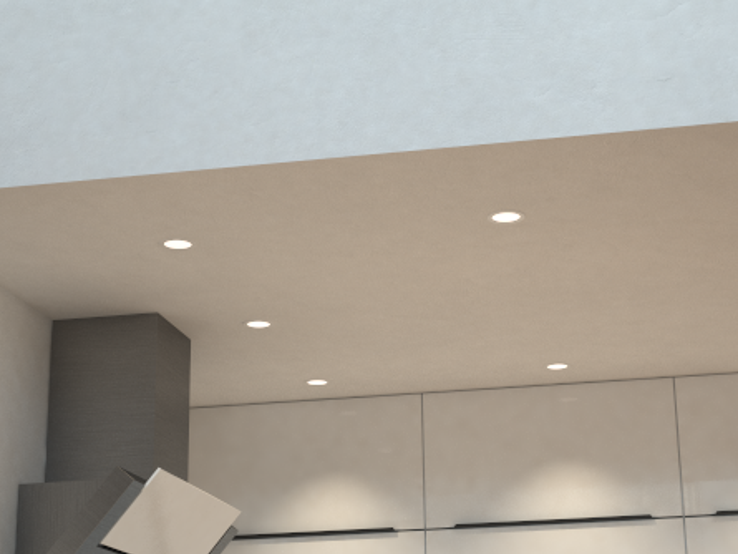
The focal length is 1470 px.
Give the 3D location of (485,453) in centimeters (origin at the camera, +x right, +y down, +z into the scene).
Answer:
(39, 60, 495)

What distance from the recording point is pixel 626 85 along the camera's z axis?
119 inches

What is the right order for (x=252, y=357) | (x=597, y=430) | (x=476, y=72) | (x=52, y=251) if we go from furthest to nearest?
(x=597, y=430)
(x=252, y=357)
(x=52, y=251)
(x=476, y=72)

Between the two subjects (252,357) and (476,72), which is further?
(252,357)

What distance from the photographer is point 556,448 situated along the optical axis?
4906 millimetres

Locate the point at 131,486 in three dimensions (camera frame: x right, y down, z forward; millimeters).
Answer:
(-591, 525, 3682)

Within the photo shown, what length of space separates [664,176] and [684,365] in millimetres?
1685

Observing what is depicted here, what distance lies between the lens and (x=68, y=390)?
411cm

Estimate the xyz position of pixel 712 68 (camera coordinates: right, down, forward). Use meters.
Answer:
(0.70, -0.42, 2.98)

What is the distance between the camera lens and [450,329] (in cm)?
433

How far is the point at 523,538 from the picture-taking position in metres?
4.84

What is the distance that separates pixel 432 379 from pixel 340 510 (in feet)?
1.83

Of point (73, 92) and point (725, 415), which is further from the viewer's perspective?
point (725, 415)

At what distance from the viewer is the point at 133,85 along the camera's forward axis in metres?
3.25

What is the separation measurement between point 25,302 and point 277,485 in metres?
1.38

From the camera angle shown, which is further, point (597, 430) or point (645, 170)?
point (597, 430)

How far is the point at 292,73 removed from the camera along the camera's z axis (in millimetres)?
3177

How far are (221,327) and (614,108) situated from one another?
5.43 feet

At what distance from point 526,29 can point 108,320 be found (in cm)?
163

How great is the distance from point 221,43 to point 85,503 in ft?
4.31

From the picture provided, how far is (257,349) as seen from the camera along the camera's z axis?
14.8 ft

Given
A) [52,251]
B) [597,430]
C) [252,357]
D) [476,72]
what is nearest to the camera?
[476,72]

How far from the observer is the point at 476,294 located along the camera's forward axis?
4009 millimetres
